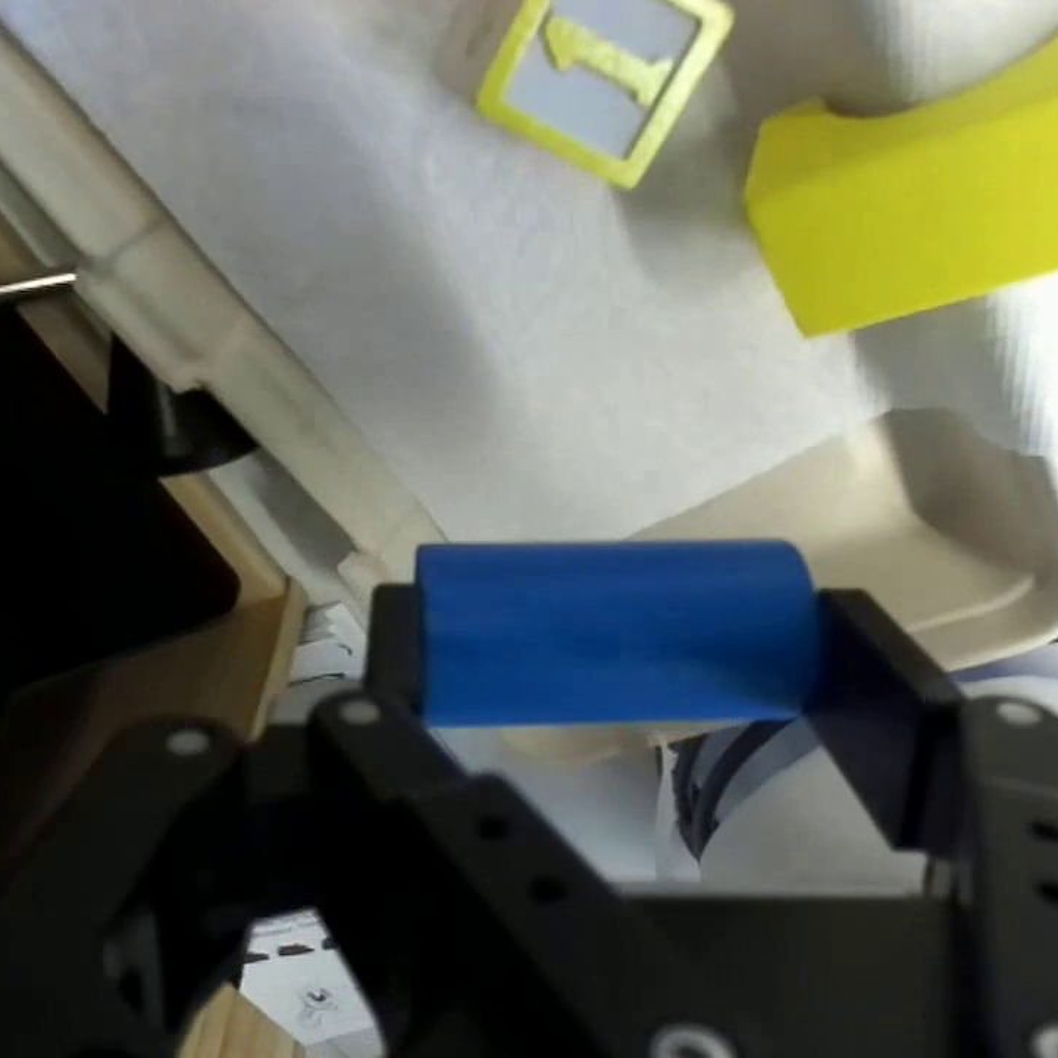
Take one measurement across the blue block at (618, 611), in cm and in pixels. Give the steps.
Real size ≈ 2.7 cm
Edges: (617, 544), (620, 722)
Size in the image = sqrt((620 - 617)^2 + (722 - 544)^2) = 178 px
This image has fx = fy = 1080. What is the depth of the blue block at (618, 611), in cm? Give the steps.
Distance from the camera = focal length * real size / size in the image = 1080 * 2.7 / 178 = 16.4 cm
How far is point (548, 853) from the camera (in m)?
0.091
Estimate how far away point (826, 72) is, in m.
0.177
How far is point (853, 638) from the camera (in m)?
0.148
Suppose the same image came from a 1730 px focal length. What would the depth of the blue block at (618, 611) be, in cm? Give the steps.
Distance from the camera = focal length * real size / size in the image = 1730 * 2.7 / 178 = 26.2 cm
